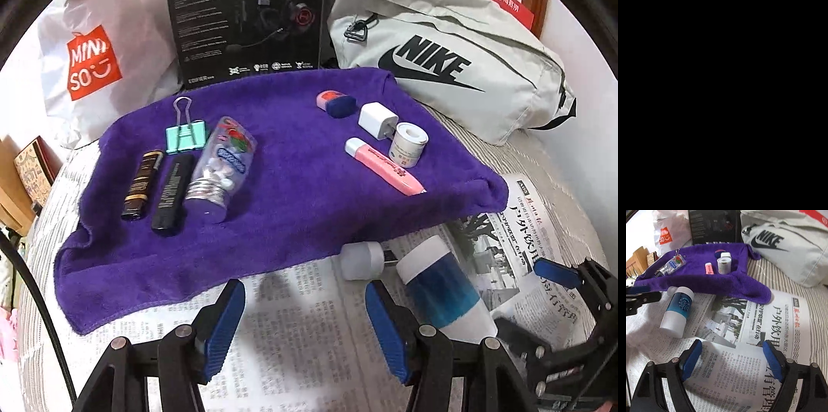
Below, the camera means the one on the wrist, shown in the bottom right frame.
- est. distance the surface at (x=749, y=357) to the newspaper @ (x=761, y=334): 0.04 m
- estimated depth of the newspaper @ (x=761, y=334): 0.12 m
- range to the surface at (x=788, y=366): 0.06 m
- the surface at (x=703, y=243) depth from viewpoint: 0.35 m
- camera-to-surface at (x=710, y=310) distance: 0.15 m
- range to the surface at (x=787, y=244): 0.15 m
- farther object (the surface at (x=740, y=353) | the surface at (x=787, y=360)): The surface at (x=740, y=353)
- the surface at (x=749, y=357) depth: 0.11 m
